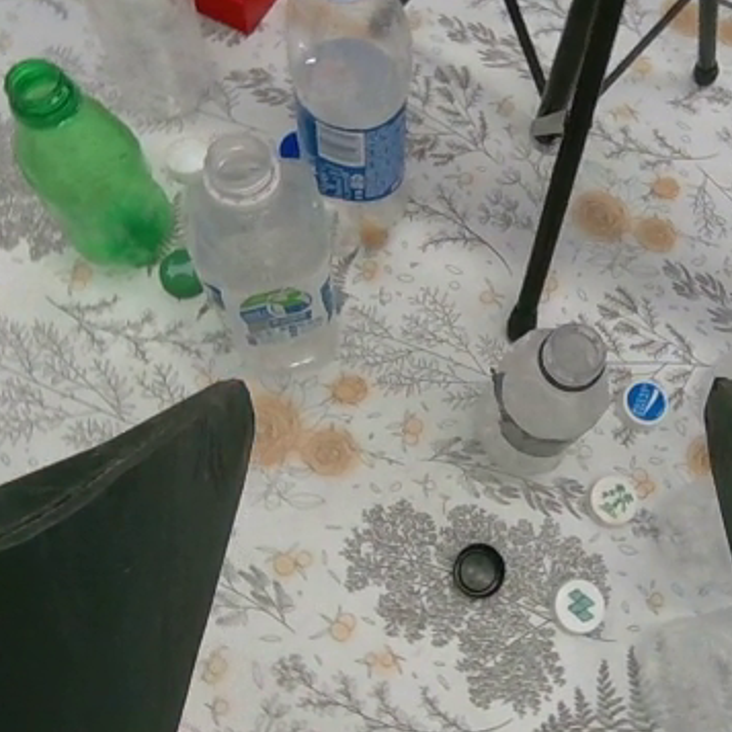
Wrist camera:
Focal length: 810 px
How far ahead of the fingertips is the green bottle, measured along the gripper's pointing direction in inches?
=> approx. 8.9 inches
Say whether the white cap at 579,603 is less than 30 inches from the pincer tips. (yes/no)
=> yes
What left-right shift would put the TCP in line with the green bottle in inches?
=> left by 7.9 inches
